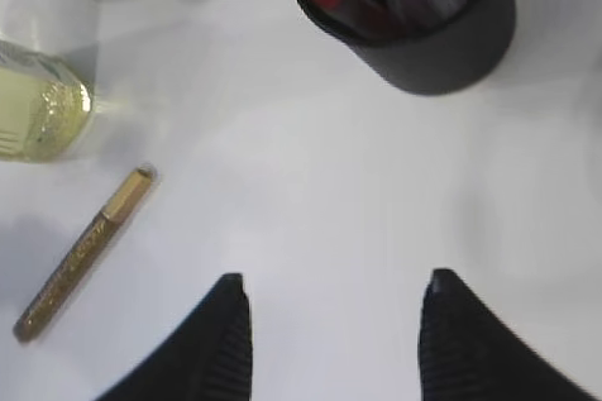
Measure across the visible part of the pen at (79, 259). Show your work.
Actual span ≈ 13.0 cm
Opposite edges: (19, 339), (150, 167)
Span in pixels = √((150 - 19)² + (339 - 167)²) = 216 px
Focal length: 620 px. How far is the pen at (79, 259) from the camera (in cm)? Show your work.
Distance = focal length × actual span / span in pixels = 620 × 13.0 / 216 = 37.3 cm
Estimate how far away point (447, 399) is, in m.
0.098
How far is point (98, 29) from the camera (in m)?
0.389
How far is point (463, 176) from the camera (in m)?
0.307
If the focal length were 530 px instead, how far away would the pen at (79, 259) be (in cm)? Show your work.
Distance = focal length × actual span / span in pixels = 530 × 13.0 / 216 = 31.9 cm
